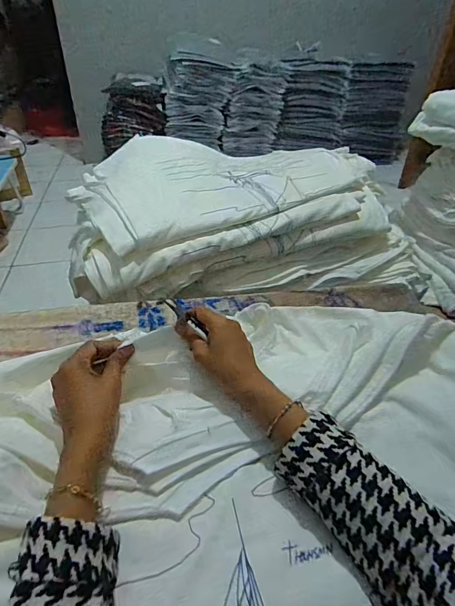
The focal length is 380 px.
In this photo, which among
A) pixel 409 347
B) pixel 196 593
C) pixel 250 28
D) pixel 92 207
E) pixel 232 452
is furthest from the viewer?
pixel 250 28

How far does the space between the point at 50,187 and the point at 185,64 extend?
94.4cm

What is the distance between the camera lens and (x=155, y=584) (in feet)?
1.104

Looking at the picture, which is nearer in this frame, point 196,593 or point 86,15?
point 196,593

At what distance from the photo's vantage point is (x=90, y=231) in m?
0.649

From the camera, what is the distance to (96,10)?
2.000m

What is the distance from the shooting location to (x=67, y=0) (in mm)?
1983

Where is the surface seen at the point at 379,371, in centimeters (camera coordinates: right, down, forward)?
(17.7, 8.0, 45.0)

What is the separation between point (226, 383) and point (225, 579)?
18.0cm

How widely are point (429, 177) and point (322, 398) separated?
114.7 cm

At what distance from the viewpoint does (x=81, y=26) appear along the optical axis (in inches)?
80.78

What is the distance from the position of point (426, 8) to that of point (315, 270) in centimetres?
166.8

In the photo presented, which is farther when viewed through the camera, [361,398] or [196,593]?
[361,398]

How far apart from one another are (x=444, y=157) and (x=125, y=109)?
1575mm

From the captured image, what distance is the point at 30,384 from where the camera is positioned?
1.397ft

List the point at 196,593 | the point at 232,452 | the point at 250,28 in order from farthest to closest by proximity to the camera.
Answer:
1. the point at 250,28
2. the point at 232,452
3. the point at 196,593

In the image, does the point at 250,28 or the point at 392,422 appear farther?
the point at 250,28

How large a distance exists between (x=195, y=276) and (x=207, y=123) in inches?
63.83

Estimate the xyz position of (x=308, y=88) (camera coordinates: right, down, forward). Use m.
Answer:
(0.437, -1.152, 2.070)

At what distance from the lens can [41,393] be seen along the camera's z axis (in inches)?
16.50

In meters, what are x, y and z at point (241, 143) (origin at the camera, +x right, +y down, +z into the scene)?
(0.077, -0.884, 2.137)

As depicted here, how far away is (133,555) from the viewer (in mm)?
350

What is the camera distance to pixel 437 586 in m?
0.283
